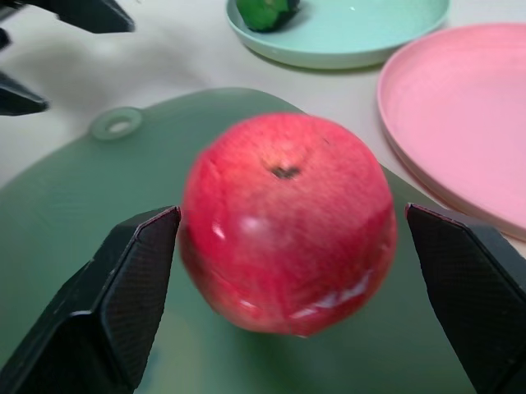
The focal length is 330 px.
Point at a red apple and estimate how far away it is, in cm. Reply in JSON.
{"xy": [288, 238], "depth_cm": 7.7}
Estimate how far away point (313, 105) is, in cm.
22.7
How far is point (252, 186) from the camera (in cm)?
8.6
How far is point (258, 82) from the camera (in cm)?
25.0
